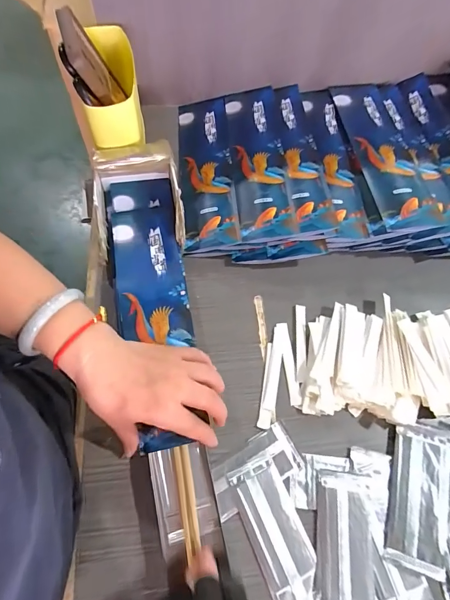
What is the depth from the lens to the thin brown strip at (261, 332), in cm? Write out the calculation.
Edge pixels: (256, 295), (265, 359)
Actual span across the line of sight ≈ 7.8 cm
Span in the image = sqrt((265 - 256)^2 + (359 - 295)^2) = 65 px
Focal length ≈ 350 px
Depth = focal length * actual span / span in the image = 350 * 7.8 / 65 = 42.0 cm
